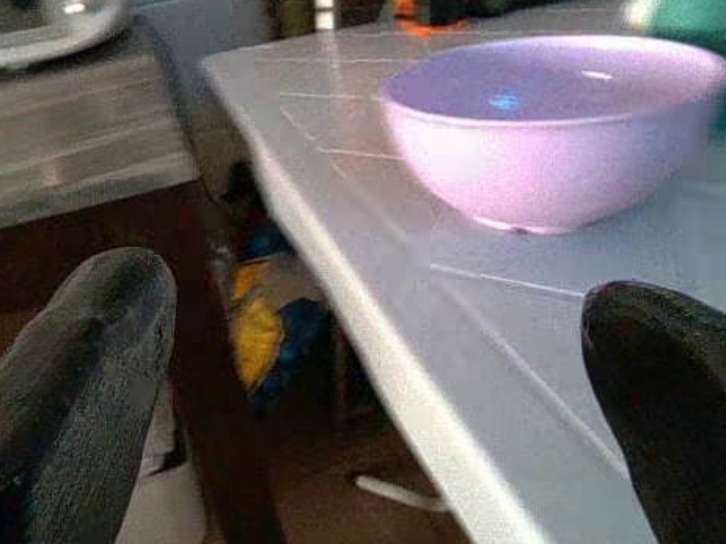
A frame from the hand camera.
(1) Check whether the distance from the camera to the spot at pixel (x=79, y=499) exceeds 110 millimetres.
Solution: nope
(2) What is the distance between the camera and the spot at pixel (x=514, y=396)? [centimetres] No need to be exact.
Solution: 19
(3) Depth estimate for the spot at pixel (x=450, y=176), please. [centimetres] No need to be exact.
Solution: 25
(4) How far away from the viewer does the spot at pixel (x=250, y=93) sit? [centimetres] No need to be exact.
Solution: 54
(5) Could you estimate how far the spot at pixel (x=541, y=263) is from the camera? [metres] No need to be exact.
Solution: 0.26
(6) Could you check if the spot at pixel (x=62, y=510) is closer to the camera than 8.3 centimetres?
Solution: yep
